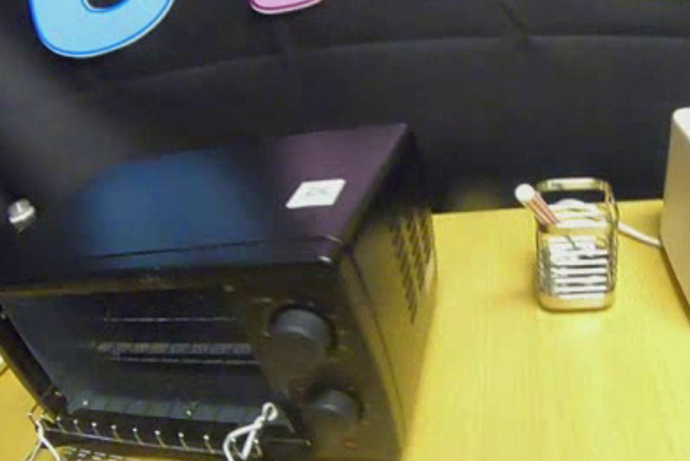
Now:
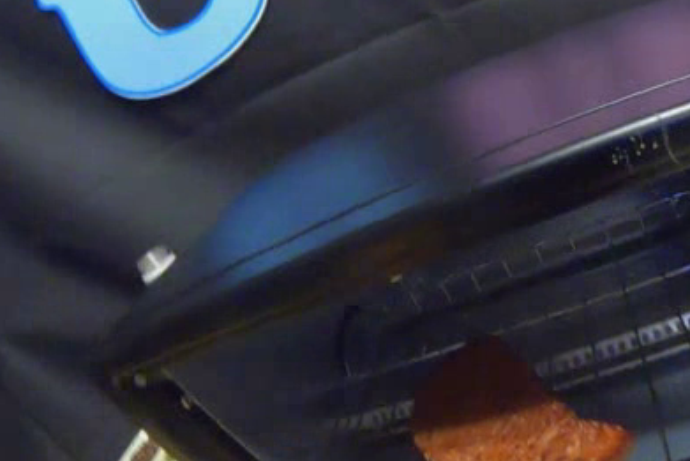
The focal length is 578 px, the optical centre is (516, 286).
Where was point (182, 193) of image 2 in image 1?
[68, 136]
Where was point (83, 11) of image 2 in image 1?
out of view
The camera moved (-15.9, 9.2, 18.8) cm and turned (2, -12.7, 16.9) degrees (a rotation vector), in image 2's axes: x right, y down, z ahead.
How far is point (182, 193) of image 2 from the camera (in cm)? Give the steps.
In image 1: (68, 136)
Lens distortion: too large to triangulate
Depth ≈ 66.1 cm
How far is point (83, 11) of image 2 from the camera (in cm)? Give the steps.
In image 1: out of view, so can't triangulate
Depth ≈ 51.6 cm
